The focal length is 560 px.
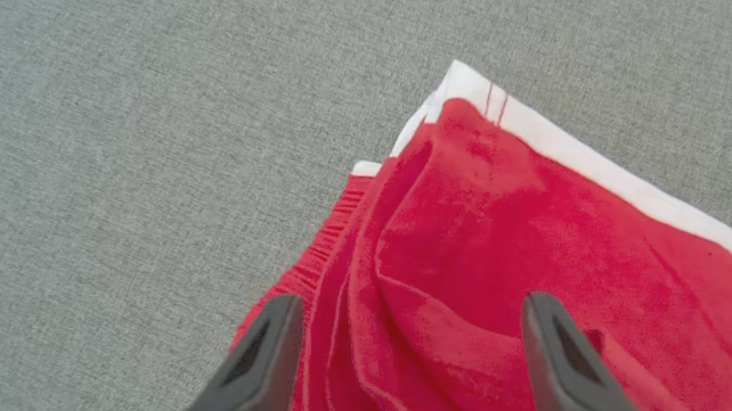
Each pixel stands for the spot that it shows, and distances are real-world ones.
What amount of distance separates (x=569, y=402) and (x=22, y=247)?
0.197 metres

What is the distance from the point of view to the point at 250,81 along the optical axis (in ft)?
0.699

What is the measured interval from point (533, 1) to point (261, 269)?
0.143 meters

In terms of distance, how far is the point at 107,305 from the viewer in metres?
0.195

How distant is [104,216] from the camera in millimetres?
204

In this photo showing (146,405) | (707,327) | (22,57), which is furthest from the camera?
(22,57)

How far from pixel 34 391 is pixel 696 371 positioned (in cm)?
20.1

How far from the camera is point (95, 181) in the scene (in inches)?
8.21

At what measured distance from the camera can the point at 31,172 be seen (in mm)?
213

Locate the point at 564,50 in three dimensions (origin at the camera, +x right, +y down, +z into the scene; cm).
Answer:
(7.4, -5.8, 20.7)

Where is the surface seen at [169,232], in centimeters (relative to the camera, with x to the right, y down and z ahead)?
(-6.7, 1.0, 19.9)

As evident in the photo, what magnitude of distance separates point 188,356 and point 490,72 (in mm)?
144

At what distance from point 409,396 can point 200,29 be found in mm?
168

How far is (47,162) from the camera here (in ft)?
0.700

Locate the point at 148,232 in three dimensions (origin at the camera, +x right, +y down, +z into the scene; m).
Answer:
(-0.074, 0.010, 0.200)

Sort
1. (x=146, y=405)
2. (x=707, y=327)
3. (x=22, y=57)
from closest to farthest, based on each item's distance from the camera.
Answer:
(x=707, y=327), (x=146, y=405), (x=22, y=57)

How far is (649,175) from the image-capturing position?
18.7 centimetres

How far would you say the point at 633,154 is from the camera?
0.624 feet

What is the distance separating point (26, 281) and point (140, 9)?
109 millimetres

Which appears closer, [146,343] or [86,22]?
[146,343]

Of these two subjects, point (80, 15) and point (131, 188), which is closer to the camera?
point (131, 188)

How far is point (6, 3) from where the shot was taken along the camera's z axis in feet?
0.779
